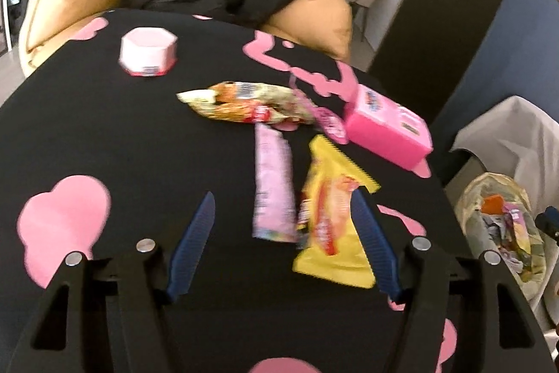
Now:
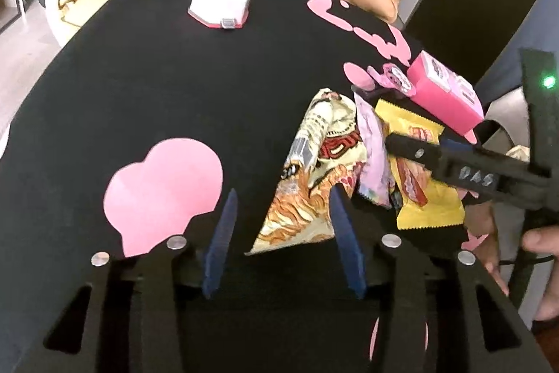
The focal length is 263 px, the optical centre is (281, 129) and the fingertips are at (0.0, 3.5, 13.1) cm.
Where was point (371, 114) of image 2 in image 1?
[275, 148]
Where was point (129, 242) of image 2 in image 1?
[32, 256]
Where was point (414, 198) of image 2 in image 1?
[324, 243]
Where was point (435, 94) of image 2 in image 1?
[367, 128]
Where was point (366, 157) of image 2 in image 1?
[263, 197]
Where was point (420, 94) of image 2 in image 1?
[350, 129]
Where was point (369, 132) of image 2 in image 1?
[270, 168]
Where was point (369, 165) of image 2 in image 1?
[266, 206]
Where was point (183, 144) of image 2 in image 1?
[80, 180]
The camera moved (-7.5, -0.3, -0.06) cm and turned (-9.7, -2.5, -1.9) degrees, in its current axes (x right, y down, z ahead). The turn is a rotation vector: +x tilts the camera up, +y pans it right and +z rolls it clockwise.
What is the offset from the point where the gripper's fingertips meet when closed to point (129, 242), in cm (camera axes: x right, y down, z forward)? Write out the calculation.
In image 1: (32, 256)
Lens distortion: too large to triangulate
Depth by eye ≈ 11.1 cm
Right of the camera ≈ -7.9 cm
Down from the camera ≈ 5.8 cm
From the fingertips = (right, down, depth) - fingertips = (-7.9, 5.8, 11.1) - (0.0, 3.5, 13.1) = (-7.9, 2.3, -2.0) cm
Between the fingers? no
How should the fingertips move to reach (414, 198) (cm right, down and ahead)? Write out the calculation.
In image 1: (324, 243)
Lens distortion: too large to triangulate
Depth by eye ≈ 18.1 cm
Right of the camera ≈ 10.4 cm
Down from the camera ≈ 5.3 cm
From the fingertips = (right, down, depth) - fingertips = (10.4, 5.3, 18.1) - (0.0, 3.5, 13.1) = (10.4, 1.8, 5.0) cm
Between the fingers? no
